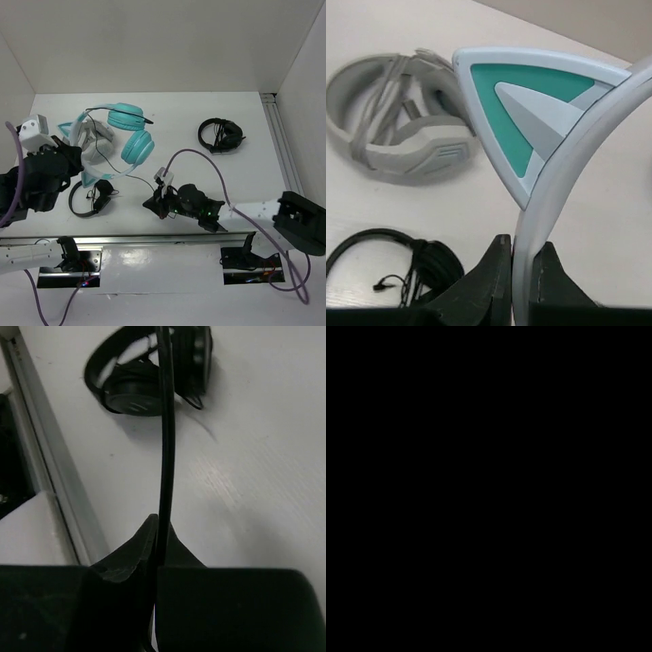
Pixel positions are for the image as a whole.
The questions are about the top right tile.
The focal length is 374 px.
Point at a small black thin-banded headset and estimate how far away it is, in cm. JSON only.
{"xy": [432, 260], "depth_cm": 44.7}
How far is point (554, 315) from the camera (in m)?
0.04
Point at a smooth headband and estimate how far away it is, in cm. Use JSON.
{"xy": [607, 101], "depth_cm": 11.0}
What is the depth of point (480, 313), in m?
0.08
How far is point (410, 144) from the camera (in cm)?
47.1
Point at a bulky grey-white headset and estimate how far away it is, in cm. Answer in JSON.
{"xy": [398, 117], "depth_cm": 56.0}
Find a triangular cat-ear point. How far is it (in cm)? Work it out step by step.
Position in the image: (531, 107)
Opposite edges: (459, 49), (568, 134)
Size in the image = √((568 - 459)² + (134 - 49)²) = 138 px
Physical size ≈ 3.9 cm
Depth = focal length · physical size / size in the image = 374 · 3.9 / 138 = 10.6 cm
